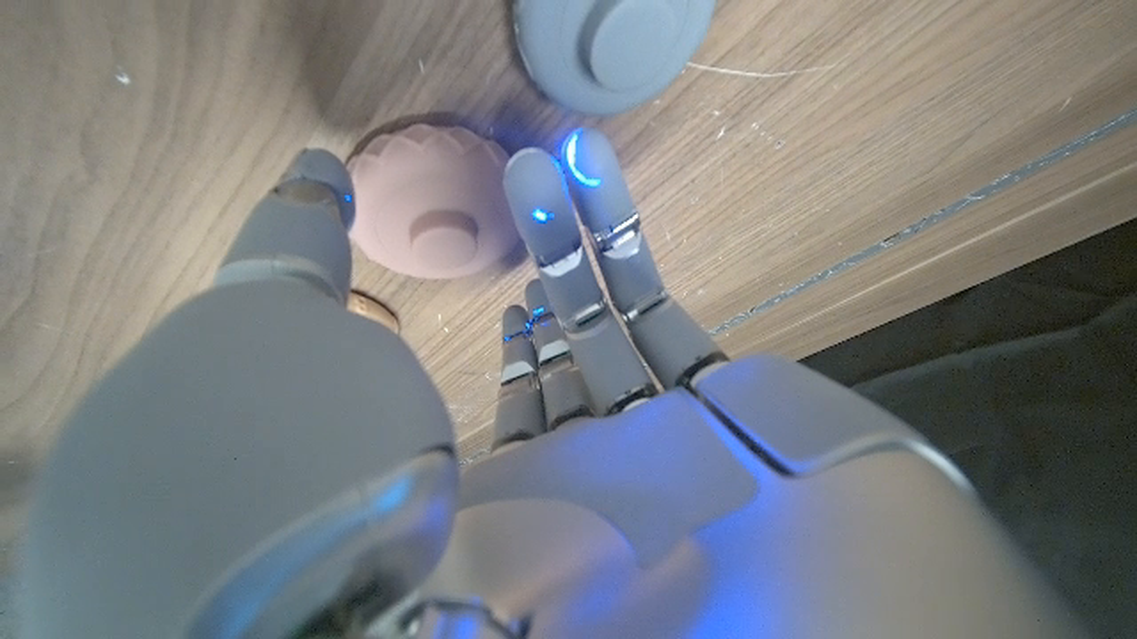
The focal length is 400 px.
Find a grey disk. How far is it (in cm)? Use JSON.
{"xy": [612, 43], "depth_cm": 10.9}
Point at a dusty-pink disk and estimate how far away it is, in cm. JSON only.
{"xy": [427, 201], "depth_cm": 14.9}
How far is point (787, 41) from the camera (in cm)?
14.9
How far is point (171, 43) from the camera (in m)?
0.109
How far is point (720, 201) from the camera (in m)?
0.220
